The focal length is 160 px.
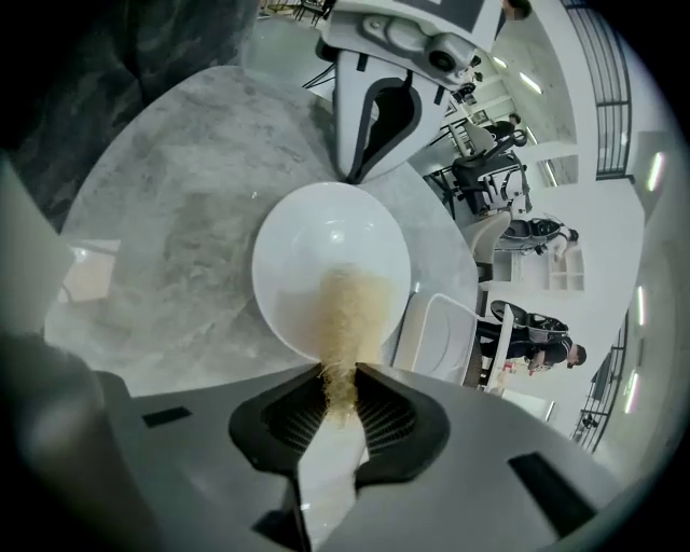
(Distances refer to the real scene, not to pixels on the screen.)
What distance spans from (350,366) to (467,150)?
254.7 centimetres

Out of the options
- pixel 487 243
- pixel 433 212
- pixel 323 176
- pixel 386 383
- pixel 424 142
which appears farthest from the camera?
pixel 487 243

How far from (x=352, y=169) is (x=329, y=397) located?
0.170m

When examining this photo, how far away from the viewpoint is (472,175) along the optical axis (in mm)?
1153

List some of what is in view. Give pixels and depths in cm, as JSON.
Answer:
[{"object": "plate", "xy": [313, 259], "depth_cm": 12.4}]

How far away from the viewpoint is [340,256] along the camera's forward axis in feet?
0.447

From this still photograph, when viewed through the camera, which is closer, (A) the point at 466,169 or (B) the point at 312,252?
(B) the point at 312,252

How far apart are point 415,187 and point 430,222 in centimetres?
5.9

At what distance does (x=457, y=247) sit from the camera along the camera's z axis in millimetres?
285

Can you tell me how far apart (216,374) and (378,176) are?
20.4 cm

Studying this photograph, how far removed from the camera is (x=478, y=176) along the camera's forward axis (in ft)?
3.785

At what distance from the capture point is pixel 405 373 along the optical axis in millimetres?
85

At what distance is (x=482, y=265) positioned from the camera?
0.933 m

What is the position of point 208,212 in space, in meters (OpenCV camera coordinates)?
(-0.093, -0.046, 0.088)

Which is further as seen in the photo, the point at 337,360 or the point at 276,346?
the point at 276,346

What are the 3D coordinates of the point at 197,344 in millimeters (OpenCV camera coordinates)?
(-100, 44, 85)

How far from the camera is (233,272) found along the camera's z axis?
3.90 inches

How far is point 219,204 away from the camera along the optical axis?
0.091 meters
